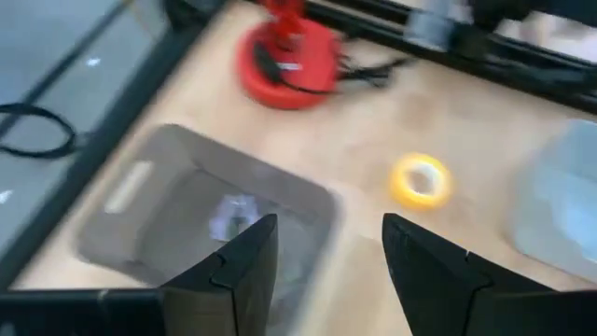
1. Does the camera see the surface at column 246, row 167 from a shorter distance than the surface at column 36, row 142?
yes
2. Estimate how far from the lens the grey bin located at column 173, row 154 is.
311 mm
3. What is the true 3D distance from the grey bin located at column 173, row 154 to the surface at column 246, row 167?
78 mm
4. What's the depth to the surface at column 451, row 216?
341 mm
5. What's the z-distance of the surface at column 194, row 44 from the camera?
428 mm
